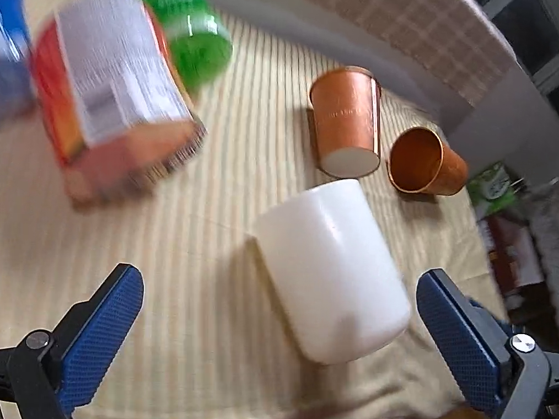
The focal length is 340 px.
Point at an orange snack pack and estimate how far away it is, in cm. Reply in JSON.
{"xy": [120, 120], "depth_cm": 12.8}
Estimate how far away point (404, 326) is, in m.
0.169
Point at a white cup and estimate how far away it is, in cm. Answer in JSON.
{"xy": [331, 267], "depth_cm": 17.1}
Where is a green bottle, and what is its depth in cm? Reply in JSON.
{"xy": [199, 43], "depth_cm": 22.1}
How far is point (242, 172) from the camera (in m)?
0.250
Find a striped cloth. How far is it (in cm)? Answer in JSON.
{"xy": [230, 401], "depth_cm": 15.6}
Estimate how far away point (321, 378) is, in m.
0.192
